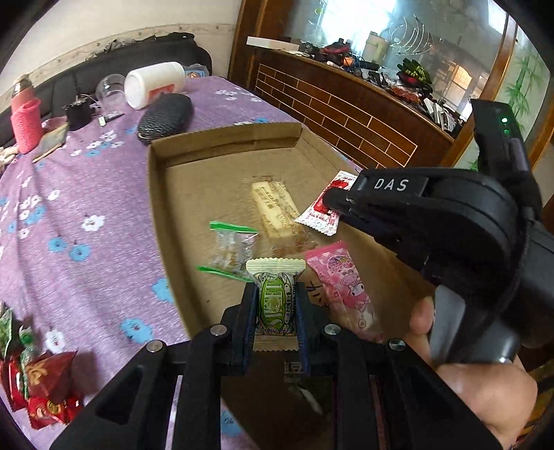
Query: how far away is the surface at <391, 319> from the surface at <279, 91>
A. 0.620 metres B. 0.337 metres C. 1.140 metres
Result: C
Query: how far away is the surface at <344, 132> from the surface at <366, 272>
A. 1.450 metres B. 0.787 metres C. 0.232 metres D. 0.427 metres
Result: B
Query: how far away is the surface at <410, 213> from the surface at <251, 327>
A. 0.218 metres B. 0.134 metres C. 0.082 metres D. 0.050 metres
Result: C
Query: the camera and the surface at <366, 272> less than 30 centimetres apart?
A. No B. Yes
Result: B
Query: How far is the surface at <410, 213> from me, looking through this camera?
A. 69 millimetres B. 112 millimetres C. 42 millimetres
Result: A
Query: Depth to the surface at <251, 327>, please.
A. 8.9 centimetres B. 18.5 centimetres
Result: A
